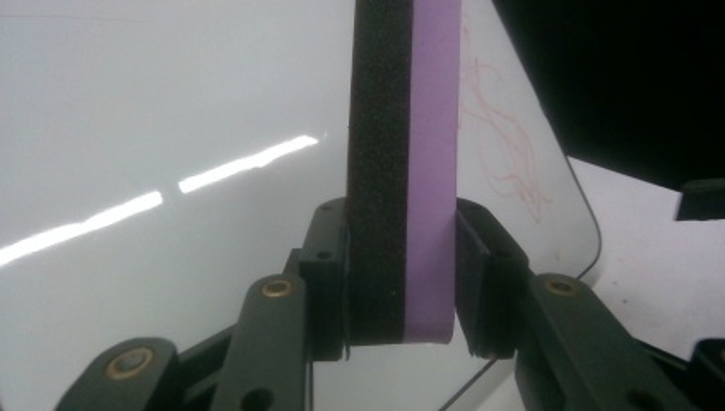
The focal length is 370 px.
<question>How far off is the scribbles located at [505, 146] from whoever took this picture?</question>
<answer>Roughly 29.8 cm</answer>
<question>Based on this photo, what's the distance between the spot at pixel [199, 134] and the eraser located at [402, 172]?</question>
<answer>Roughly 14.0 cm</answer>
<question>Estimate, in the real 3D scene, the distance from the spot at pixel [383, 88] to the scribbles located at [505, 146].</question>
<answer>Roughly 23.6 cm</answer>
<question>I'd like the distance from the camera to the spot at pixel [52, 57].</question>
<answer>Roughly 16.6 cm</answer>
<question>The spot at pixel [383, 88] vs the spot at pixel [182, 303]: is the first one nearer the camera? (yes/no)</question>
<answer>Yes</answer>
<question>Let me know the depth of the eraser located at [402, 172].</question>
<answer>Roughly 8.8 cm</answer>
